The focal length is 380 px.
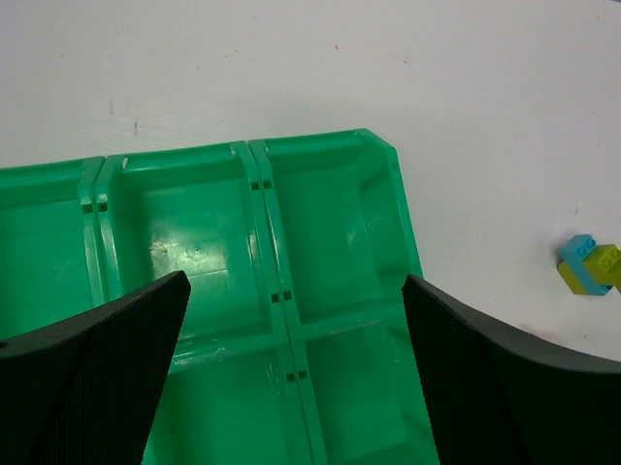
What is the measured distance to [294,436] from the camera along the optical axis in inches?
11.41

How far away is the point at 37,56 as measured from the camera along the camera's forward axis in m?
0.348

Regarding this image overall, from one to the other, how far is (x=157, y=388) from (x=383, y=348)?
0.300 m

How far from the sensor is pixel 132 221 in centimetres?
33.3

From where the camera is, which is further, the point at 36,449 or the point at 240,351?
the point at 240,351

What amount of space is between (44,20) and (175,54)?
11.9 cm

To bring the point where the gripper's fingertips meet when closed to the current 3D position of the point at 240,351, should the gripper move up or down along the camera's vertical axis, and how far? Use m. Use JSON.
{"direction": "down", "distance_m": 0.068}

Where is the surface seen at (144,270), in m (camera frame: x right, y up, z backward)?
(-0.147, -0.032, -0.337)

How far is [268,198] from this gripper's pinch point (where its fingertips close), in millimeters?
160

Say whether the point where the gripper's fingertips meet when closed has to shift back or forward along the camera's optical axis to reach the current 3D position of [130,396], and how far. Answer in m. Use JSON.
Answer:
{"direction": "back", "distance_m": 0.045}

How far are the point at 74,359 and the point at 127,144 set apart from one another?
0.324 meters

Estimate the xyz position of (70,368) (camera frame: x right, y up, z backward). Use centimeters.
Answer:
(-5.0, -2.8, -7.8)

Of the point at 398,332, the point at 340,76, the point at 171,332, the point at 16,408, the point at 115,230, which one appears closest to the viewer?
the point at 16,408

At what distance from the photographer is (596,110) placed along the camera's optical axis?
484 mm

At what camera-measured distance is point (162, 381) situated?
127mm

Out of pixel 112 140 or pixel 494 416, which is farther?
pixel 112 140

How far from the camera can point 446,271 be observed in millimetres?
417

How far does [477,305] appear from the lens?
1.381 ft

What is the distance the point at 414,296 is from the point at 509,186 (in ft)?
1.234

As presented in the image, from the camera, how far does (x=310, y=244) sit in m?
0.380

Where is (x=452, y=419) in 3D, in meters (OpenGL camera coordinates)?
(0.038, -0.049, -0.099)

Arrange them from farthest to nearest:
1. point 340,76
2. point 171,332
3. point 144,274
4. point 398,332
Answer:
point 340,76, point 398,332, point 144,274, point 171,332

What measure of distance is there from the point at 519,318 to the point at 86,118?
0.500 meters

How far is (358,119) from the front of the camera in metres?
0.411

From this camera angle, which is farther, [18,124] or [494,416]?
[18,124]

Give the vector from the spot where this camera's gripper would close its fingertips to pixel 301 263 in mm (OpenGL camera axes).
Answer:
(-2, -10, -227)

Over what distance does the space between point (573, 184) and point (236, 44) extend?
1.417ft
